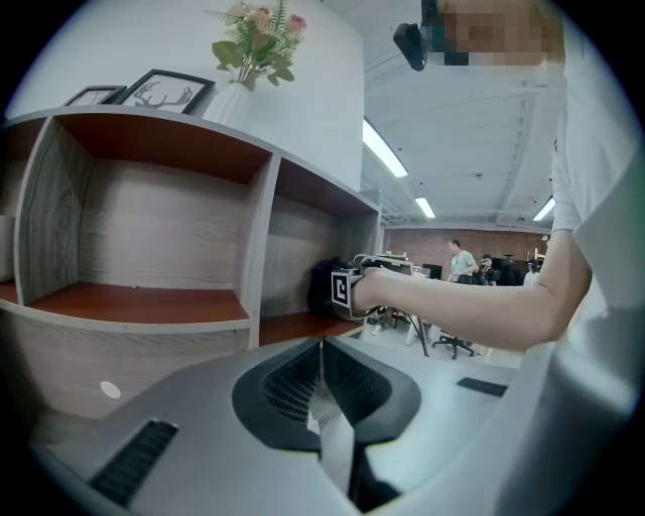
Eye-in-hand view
Seen from the camera, the point at 267,128 lies at a depth of 0.267 m.
Comparing the point at 348,217 and the point at 196,360, the more distant object is the point at 348,217.
Straight-line distance, the point at 374,285 to the point at 206,360: 0.358 m.
The point at 233,167 and the point at 196,360 are 0.364 m apart.
The point at 233,167 is at a depth of 0.193 m.
The point at 206,251 is at a depth of 0.229 m.
The point at 206,360 appears at a camera distance of 0.230 m.
